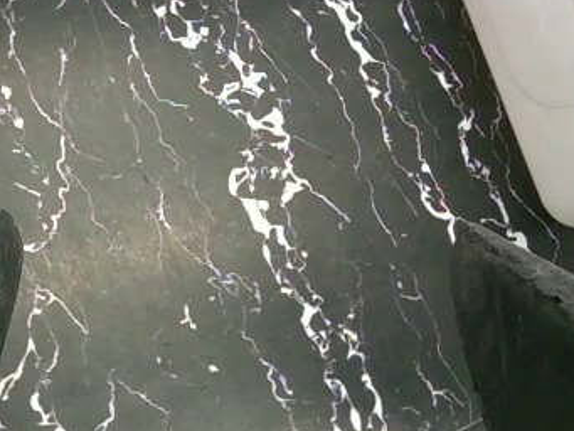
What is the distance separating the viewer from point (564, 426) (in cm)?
10.1

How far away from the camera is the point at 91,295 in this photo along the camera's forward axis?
43.9cm

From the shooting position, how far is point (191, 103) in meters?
0.49

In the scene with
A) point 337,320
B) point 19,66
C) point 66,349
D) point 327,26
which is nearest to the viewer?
point 66,349

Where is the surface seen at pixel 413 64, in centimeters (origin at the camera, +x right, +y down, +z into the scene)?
(9.8, -11.9, 57.0)

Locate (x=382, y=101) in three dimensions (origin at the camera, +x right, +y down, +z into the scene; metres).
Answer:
(0.072, -0.087, 0.551)

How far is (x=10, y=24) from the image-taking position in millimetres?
460

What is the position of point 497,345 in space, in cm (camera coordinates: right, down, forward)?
(3.5, 2.2, 12.7)

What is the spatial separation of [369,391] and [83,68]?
0.28 m

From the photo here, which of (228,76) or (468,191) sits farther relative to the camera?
(468,191)

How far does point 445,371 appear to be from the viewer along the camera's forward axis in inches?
20.22

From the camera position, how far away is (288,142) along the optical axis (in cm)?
51.3

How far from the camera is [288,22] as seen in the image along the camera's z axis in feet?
1.77

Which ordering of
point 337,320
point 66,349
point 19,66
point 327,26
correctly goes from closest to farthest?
point 66,349, point 19,66, point 337,320, point 327,26

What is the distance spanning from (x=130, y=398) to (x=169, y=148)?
0.16m

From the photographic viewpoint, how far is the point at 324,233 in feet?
1.66

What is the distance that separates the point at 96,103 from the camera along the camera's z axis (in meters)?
0.47

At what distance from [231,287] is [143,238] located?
6.4 centimetres

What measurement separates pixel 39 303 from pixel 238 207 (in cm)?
14.0

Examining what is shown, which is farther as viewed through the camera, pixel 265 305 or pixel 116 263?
pixel 265 305

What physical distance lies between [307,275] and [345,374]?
6.8 centimetres

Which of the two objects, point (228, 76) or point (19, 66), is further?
point (228, 76)

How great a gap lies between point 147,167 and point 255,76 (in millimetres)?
107
